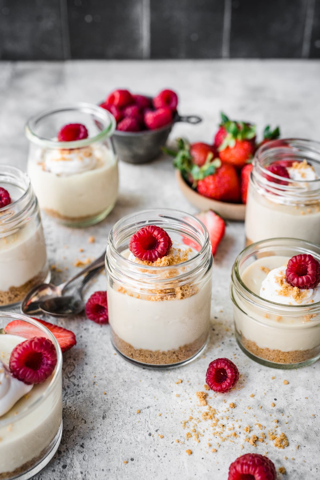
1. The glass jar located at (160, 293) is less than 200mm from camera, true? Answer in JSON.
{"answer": false}
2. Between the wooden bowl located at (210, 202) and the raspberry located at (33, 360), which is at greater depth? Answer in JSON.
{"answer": "wooden bowl"}
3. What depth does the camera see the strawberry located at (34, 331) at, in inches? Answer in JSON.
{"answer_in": 16.9}
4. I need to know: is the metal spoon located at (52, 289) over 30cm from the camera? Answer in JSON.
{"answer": true}
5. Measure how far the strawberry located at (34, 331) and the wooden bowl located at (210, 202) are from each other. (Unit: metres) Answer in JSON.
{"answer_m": 0.218}
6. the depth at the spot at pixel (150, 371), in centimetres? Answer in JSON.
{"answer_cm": 48.5}
